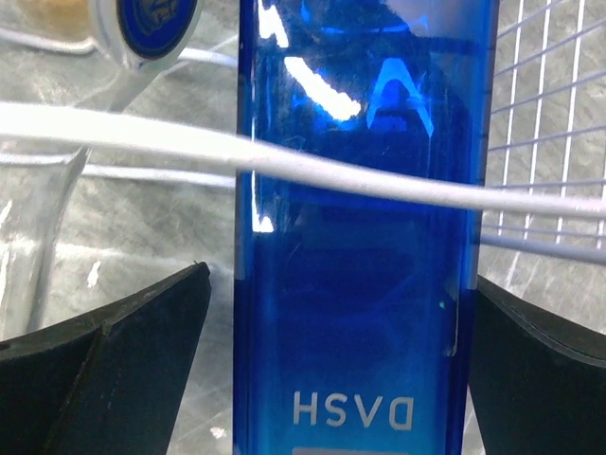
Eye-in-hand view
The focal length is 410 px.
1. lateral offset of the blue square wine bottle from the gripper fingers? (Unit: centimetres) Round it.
1 cm right.
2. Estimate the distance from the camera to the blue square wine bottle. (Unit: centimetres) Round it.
9 cm.
